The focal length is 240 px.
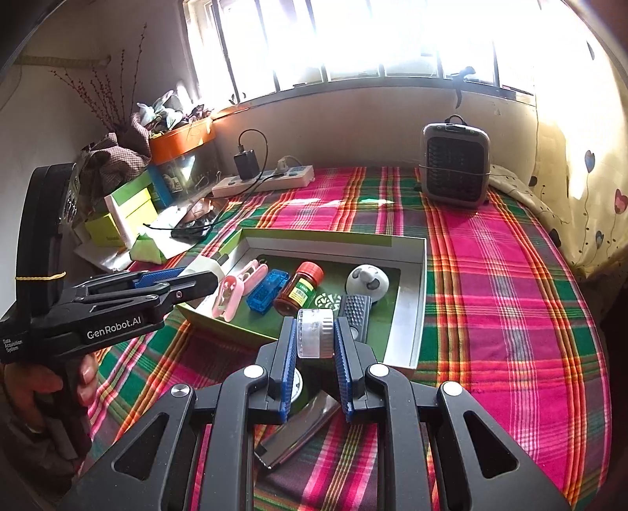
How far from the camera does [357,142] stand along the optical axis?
535 millimetres

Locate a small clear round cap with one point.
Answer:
(315,333)

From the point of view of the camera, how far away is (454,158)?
29.6 centimetres

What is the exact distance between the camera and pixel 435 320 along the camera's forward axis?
0.200 m

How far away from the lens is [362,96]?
0.460 metres

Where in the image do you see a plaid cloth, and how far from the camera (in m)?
(510,295), 0.196 m

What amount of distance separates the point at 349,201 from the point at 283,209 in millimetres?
115

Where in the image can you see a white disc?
[297,387]

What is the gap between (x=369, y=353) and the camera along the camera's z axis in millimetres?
88

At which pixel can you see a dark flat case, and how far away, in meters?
[298,436], 0.139 meters

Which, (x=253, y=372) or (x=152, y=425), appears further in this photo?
(x=253, y=372)

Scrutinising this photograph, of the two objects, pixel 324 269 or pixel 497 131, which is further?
pixel 497 131

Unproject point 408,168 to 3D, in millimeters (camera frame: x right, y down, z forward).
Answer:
(222, -219, 496)

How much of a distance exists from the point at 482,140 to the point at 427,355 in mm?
312

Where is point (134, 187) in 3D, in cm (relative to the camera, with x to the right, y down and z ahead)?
(-48.6, -20.7, 50.3)

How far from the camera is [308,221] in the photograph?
37.6 cm

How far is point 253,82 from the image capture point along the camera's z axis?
1.767ft

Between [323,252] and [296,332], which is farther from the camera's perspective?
[323,252]

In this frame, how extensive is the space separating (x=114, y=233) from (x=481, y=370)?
0.755m

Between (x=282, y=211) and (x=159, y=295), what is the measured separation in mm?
318

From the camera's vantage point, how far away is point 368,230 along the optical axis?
33.1 cm
